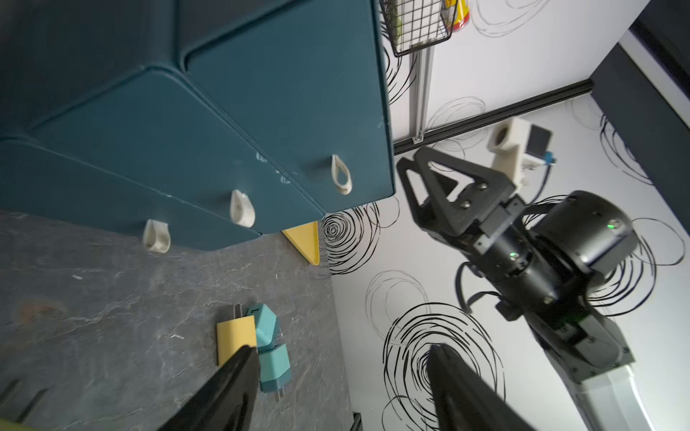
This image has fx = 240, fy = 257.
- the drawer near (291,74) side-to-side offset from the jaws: left 2.1 cm
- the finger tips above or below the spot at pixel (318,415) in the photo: above
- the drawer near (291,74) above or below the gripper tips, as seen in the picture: above
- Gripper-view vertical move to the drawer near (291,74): up
